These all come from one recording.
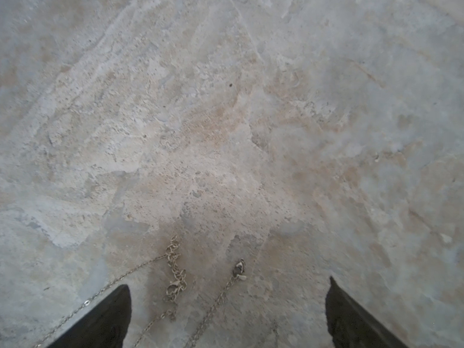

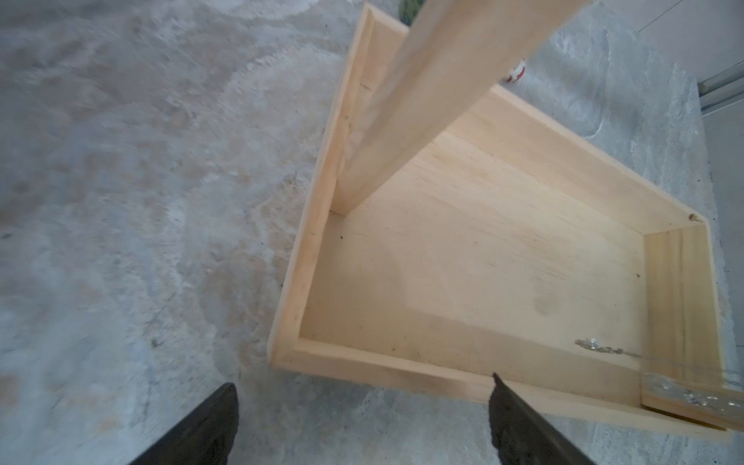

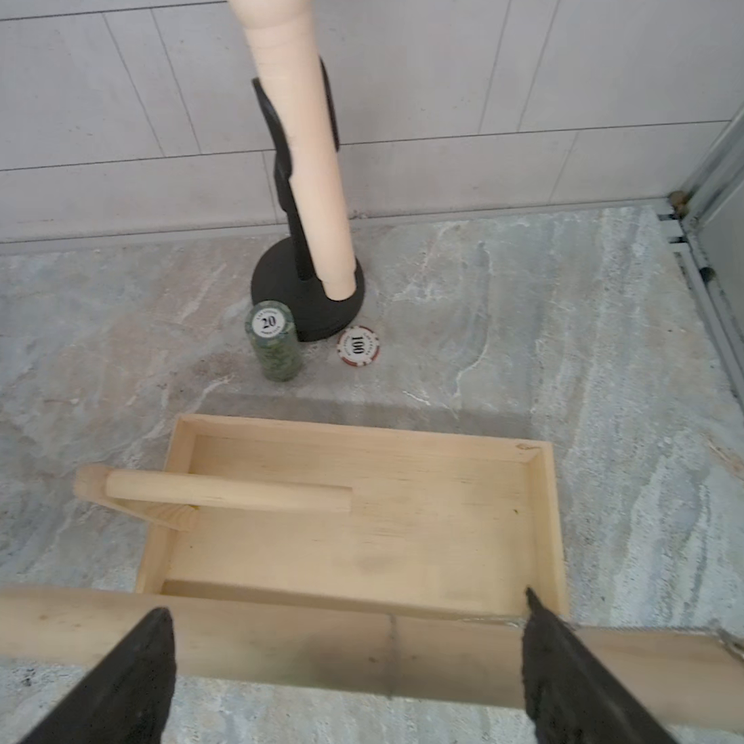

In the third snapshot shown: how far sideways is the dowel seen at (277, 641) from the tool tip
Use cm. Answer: Best guess: 1.9 cm left.
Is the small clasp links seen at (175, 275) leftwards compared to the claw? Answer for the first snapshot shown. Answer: yes
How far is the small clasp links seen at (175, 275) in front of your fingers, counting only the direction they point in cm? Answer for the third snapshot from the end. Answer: The small clasp links seen at (175, 275): 1.7 cm.
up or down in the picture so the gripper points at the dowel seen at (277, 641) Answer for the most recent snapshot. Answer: Go down.
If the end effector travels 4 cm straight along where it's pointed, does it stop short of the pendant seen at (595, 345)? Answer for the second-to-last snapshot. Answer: yes
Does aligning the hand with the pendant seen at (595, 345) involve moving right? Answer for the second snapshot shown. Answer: yes
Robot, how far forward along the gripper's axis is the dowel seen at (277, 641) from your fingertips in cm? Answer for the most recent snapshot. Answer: Something like 1.9 cm.
